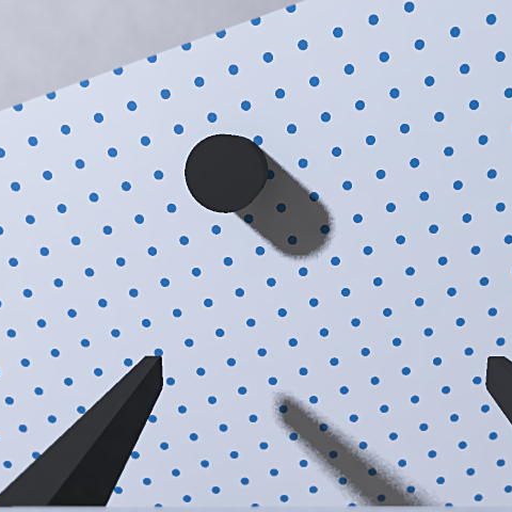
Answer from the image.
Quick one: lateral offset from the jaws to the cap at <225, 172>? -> Left 31 millimeters.
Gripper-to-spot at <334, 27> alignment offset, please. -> Right 5 millimeters; up 108 millimeters.
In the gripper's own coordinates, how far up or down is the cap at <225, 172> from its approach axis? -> Up 59 millimeters.
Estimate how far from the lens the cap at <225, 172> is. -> About 165 millimeters.
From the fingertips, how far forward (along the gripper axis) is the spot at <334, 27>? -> About 42 millimeters.
